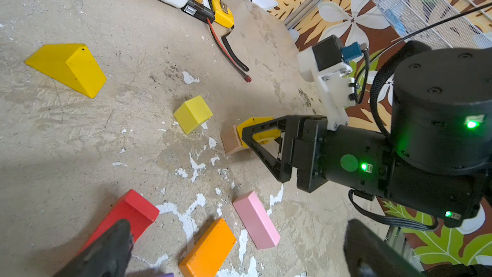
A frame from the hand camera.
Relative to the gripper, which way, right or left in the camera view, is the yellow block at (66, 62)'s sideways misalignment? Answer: left
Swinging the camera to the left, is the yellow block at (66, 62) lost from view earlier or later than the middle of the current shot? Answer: later
